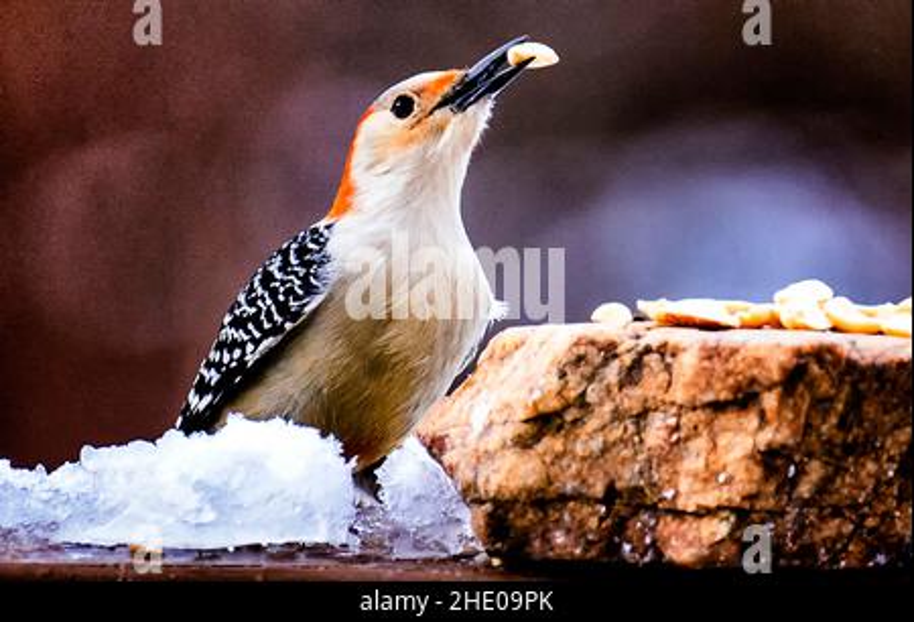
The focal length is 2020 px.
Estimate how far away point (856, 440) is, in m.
0.678
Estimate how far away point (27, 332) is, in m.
0.912
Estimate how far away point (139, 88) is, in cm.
88.5
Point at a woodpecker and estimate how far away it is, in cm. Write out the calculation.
Pixel: (319, 281)
Edges: (291, 419), (518, 37)
Span in the image = √((518 - 291)² + (419 - 37)²) = 444 px
Physical span ≈ 18.5 cm
Depth = focal length · physical span / span in the image = 2020 · 18.5 / 444 = 84.2 cm
